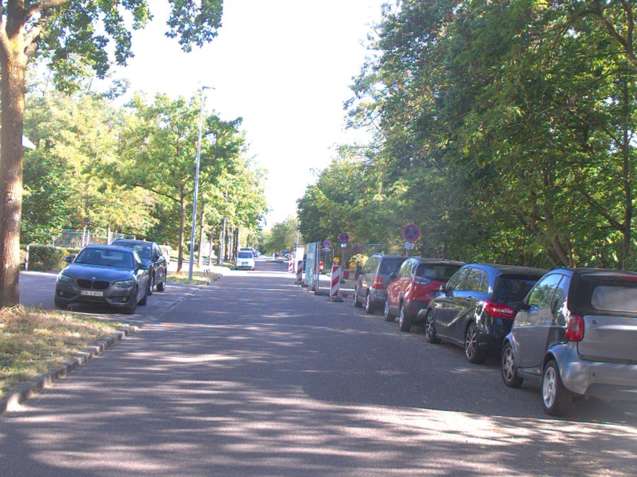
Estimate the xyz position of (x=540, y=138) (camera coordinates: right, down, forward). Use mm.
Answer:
(4816, -2076, 17123)

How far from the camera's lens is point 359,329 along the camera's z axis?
16428 millimetres

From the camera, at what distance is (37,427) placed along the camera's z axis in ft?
21.9

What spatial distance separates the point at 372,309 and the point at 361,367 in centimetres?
1112

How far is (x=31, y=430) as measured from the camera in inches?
258

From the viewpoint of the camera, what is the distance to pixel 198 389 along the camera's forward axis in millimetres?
8765

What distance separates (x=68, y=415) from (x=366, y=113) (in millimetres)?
33321

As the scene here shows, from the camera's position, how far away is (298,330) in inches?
620

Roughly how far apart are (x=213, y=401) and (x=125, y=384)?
1.36 metres

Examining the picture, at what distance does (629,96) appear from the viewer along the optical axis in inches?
709

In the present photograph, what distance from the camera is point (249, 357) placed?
1146cm

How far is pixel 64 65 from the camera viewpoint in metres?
16.1

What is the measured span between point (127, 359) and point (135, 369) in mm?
868

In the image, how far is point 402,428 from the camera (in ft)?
23.1

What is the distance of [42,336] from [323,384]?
4858 millimetres

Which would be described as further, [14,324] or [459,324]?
[459,324]

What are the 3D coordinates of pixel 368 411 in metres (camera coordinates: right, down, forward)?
(0.49, 1.64, 7.75)

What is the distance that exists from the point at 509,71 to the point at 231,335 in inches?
308

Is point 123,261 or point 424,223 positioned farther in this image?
point 424,223

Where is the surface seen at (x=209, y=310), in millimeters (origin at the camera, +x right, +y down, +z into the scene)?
(-2835, 1788, 20352)

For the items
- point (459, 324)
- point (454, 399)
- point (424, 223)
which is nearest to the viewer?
point (454, 399)

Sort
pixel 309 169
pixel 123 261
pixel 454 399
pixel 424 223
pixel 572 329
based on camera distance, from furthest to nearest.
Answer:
1. pixel 309 169
2. pixel 424 223
3. pixel 123 261
4. pixel 454 399
5. pixel 572 329
